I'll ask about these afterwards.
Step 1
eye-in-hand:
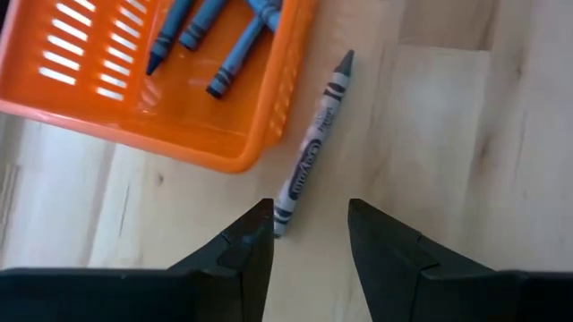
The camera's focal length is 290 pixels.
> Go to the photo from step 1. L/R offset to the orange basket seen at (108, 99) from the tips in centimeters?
Left: 10.1 centimeters.
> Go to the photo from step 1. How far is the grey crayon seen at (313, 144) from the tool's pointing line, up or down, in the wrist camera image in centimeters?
Up: 1.9 centimeters.
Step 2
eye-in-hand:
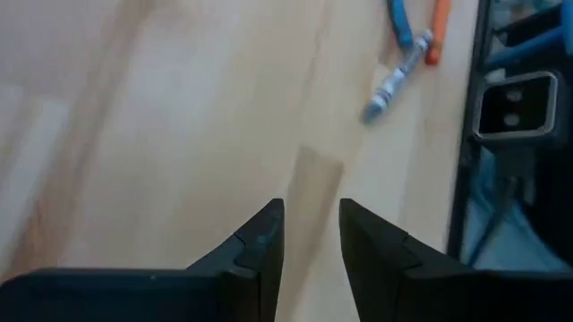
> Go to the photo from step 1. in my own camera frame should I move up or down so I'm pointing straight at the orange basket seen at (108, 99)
Up.
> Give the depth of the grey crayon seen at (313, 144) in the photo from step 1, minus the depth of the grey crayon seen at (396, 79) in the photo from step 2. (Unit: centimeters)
-4.9 centimeters.
